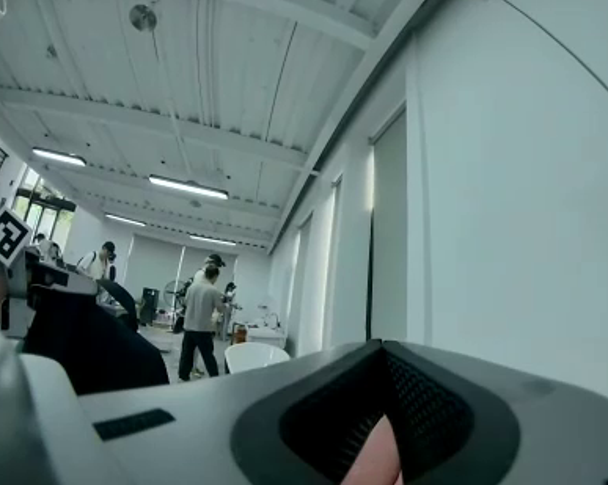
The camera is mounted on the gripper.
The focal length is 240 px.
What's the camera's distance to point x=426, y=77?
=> I'd estimate 856 millimetres.
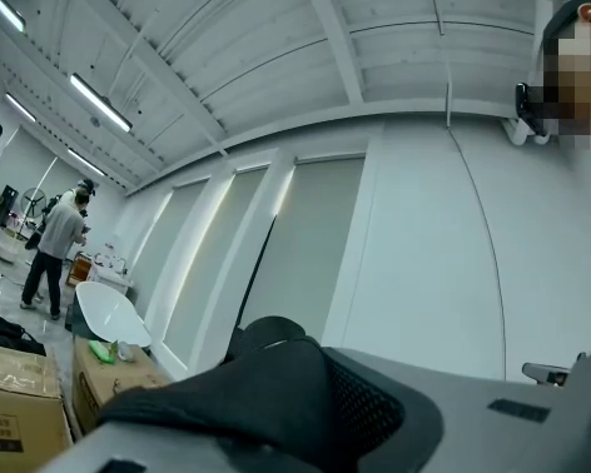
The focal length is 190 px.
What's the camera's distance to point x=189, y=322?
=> I'd estimate 1528 millimetres.
